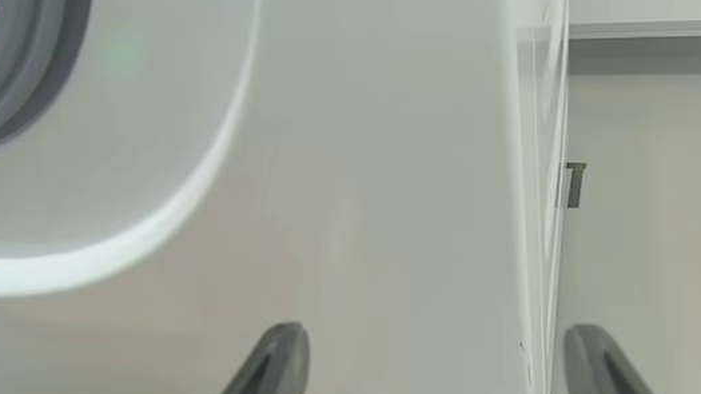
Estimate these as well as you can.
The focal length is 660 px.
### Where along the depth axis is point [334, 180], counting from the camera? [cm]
Approximately 26.8 cm

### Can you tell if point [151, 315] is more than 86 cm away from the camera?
No

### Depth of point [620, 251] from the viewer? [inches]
Approximately 24.3 in

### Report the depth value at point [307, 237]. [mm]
Approximately 289 mm

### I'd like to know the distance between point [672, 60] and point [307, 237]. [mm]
Approximately 796 mm

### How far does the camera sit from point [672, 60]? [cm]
Approximately 90.8 cm

